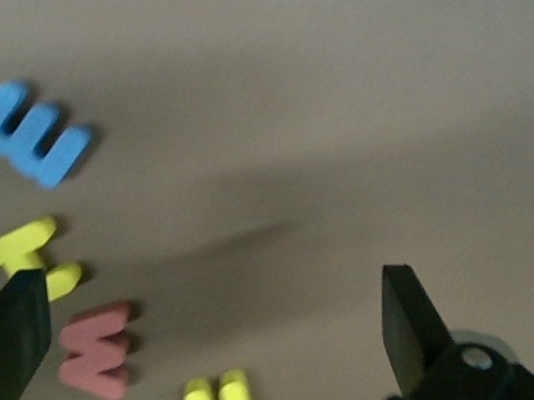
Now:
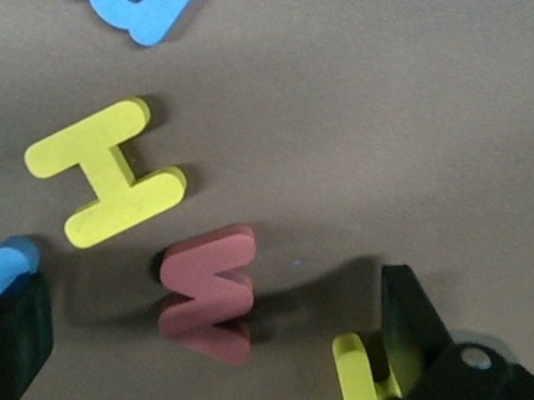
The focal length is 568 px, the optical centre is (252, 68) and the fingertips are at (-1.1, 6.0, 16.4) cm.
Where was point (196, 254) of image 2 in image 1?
[85, 324]
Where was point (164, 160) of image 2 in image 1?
[64, 259]
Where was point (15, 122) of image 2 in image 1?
out of view
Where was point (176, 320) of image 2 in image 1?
[70, 370]
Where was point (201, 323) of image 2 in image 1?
[88, 372]
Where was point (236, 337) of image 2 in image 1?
[114, 381]
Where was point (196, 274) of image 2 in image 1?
[85, 338]
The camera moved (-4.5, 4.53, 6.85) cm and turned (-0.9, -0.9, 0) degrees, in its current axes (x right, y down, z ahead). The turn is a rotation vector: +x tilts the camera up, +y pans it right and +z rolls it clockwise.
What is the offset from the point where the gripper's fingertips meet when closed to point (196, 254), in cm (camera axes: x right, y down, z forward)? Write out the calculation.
In image 1: (85, 324)
Lens distortion: small
With the camera's turn undone = (85, 324) rotated by (0.9, 0.9, 0) degrees = (96, 312)
Parallax in x = 96 - 196 = -100 px
Pixels from centre = 96 - 252 = -156 px
Depth = (focal length * move right - pixels from centre * move ahead) / parallax = (568 * (-4.5) - (-156) * 6.85) / (-100) = (-2556 - (-1068.6)) / (-100) = -1487.4 / (-100) = 14.9 cm
Right of the camera = (x - centre x) * depth / focal length = (196 - 252) * 14.9 / 568 = -1.5 cm
Down from the camera = (y - centre y) * depth / focal length = (254 - 68) * 14.9 / 568 = 4.9 cm
Offset = (right, down, depth) - fingertips = (-1.5, 4.9, 14.9) - (-1.1, 6.0, 16.4) = (-0.4, -1.1, -1.5) cm
If I closed now, would that point be between the fingertips? maybe
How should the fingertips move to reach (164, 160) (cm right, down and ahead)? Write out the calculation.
In image 1: (64, 259)
Lens distortion: small
With the camera's turn undone = (64, 259) rotated by (0.9, 0.9, 0) degrees = (75, 248)
Parallax in x = 75 - 164 = -89 px
Pixels from centre = 75 - 252 = -177 px
Depth = (focal length * move right - pixels from centre * move ahead) / parallax = (568 * (-4.5) - (-177) * 6.85) / (-89) = (-2556 - (-1212.45)) / (-89) = -1343.55 / (-89) = 15.1 cm
Right of the camera = (x - centre x) * depth / focal length = (164 - 252) * 15.1 / 568 = -2.3 cm
Down from the camera = (y - centre y) * depth / focal length = (160 - 68) * 15.1 / 568 = 2.4 cm
Offset = (right, down, depth) - fingertips = (-2.3, 2.4, 15.1) - (-1.1, 6.0, 16.4) = (-1.2, -3.6, -1.3) cm
If I closed now, would that point be between the fingertips? no
